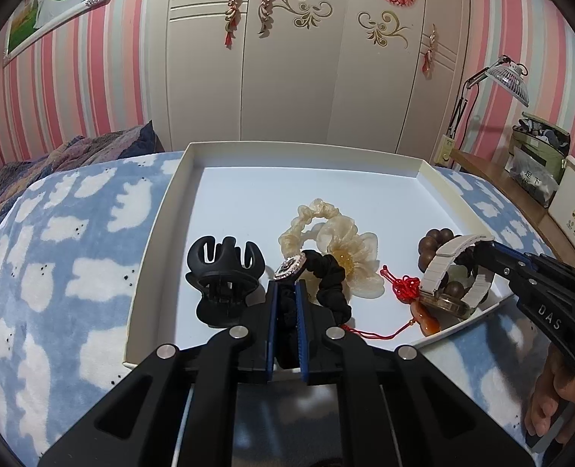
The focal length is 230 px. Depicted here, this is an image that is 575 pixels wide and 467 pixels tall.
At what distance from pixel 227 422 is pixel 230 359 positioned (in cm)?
2.2

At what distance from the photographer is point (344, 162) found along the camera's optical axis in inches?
11.79

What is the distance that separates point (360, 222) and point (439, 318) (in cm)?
12.2

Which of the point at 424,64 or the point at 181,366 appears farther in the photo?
the point at 424,64

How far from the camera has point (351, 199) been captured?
0.258 metres

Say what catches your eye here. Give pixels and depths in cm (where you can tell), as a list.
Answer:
- cream flower scrunchie [334,239]: 16.1 cm
- purple quilt [59,156]
- black scrunchie [328,276]: 14.4 cm
- white wardrobe [286,65]: 74.6 cm
- orange pendant [422,314]: 14.9 cm
- white shallow tray [160,224]: 15.5 cm

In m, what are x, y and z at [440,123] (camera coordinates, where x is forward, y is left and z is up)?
(0.990, -0.850, 0.609)

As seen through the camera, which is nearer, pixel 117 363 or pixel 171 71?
pixel 117 363

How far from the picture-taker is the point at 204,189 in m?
0.239

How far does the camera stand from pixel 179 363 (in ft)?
0.201

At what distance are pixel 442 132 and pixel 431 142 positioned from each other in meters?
0.104

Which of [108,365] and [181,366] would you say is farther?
[108,365]

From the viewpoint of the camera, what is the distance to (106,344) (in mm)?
108

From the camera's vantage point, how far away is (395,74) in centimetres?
79.7

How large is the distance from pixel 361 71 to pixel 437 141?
0.631 m

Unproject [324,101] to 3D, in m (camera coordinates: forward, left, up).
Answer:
(0.865, -0.156, 0.556)

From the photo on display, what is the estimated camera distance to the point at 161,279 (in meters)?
0.145

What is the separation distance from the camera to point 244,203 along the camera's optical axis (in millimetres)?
229
